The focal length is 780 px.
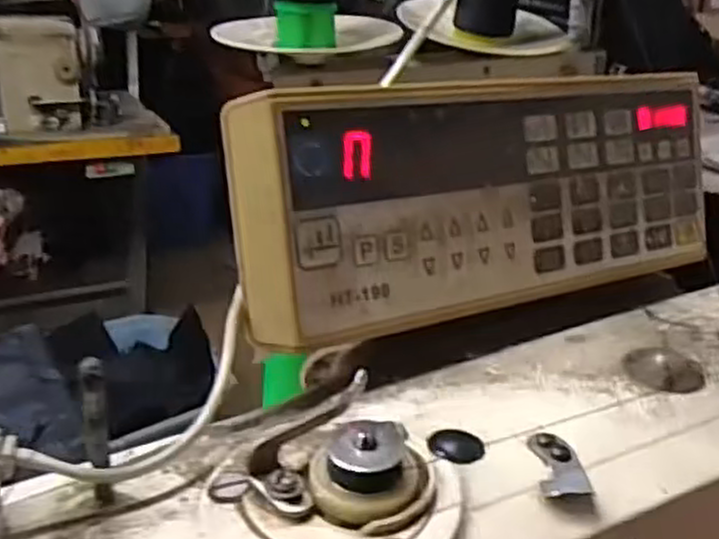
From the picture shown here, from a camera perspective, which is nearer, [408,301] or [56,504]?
[56,504]

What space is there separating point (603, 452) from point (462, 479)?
4.8 cm

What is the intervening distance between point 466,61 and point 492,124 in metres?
0.277

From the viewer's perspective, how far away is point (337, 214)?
0.263 metres

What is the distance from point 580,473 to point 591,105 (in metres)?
0.158

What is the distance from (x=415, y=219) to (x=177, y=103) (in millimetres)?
1772

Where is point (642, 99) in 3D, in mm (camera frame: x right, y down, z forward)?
(122, -74, 328)

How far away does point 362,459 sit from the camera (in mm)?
201

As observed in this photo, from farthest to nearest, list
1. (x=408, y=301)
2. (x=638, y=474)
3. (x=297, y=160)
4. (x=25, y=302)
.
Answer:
(x=25, y=302) > (x=408, y=301) > (x=297, y=160) > (x=638, y=474)

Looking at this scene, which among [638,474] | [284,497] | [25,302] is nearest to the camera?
[284,497]

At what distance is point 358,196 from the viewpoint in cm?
26.6

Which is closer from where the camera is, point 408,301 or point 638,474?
point 638,474

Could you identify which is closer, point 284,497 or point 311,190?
point 284,497

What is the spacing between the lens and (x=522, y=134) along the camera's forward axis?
0.297 m

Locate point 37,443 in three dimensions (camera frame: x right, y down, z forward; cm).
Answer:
(-29.4, 15.9, 73.2)

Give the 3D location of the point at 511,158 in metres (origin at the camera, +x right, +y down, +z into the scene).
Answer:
(0.059, -0.043, 0.295)

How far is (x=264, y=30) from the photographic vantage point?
0.523 m

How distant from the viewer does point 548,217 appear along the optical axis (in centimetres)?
30.8

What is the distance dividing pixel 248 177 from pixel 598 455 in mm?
140

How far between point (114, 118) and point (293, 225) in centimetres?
145.4

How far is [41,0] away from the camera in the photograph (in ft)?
5.618

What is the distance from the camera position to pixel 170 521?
20.4cm

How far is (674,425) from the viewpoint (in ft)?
0.813
